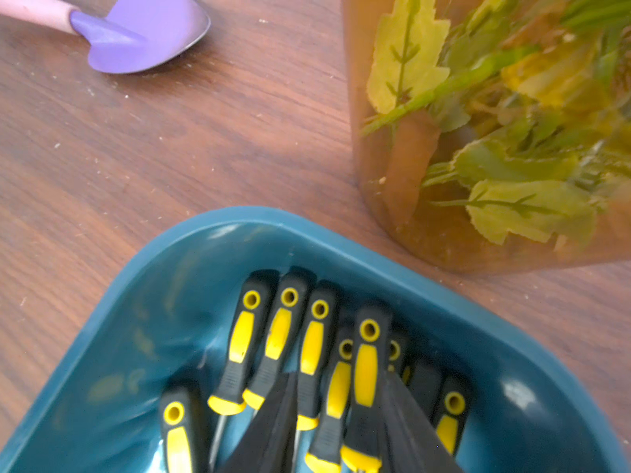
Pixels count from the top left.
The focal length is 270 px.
The files at [277, 327] sits 0.044m from the gripper's fingertips.
